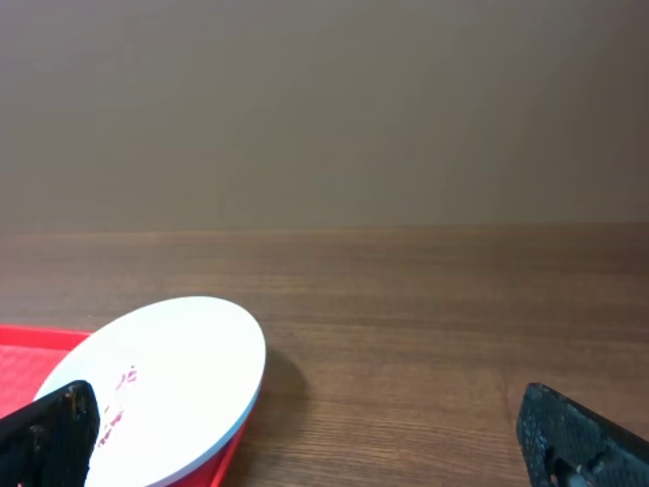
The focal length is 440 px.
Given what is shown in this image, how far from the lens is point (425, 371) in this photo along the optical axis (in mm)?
362

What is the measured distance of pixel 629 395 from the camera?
1.057 feet

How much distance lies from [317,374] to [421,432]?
0.10 meters

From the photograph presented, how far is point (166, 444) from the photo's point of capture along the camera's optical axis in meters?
0.30

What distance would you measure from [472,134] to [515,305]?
0.767ft

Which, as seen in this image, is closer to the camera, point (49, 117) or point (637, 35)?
point (637, 35)

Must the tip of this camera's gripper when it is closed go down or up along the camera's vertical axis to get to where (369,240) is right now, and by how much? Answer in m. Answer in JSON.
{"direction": "up", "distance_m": 0.039}

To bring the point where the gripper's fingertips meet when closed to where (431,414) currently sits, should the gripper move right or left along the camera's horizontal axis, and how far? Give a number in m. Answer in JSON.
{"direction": "right", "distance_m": 0.082}

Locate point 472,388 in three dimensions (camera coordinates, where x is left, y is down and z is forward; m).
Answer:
(-0.113, 0.111, 0.340)

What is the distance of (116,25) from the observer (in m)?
0.56

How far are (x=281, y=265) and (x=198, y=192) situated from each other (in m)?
0.20

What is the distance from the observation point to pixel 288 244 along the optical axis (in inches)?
23.70

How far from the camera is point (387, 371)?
1.197 feet

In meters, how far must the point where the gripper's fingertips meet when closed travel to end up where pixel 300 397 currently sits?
0.27

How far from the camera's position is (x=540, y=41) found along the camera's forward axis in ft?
1.65

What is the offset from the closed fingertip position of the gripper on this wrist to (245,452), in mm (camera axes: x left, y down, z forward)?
(51, 111, 207)

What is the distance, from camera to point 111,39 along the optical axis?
56.7cm

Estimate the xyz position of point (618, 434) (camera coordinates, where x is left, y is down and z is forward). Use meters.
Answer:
(-0.046, 0.030, 0.071)

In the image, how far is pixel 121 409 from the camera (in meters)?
0.33

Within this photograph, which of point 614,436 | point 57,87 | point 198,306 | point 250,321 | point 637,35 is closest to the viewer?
point 614,436

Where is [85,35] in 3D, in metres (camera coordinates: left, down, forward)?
(0.319, -0.278, 0.569)

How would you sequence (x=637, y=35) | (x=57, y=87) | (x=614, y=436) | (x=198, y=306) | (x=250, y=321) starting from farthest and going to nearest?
(x=57, y=87), (x=637, y=35), (x=198, y=306), (x=250, y=321), (x=614, y=436)

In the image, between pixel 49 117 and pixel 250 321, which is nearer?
pixel 250 321

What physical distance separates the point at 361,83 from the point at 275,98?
0.11 m

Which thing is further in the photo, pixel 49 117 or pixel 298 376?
pixel 49 117

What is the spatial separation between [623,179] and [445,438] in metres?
0.44

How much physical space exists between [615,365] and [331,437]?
0.23m
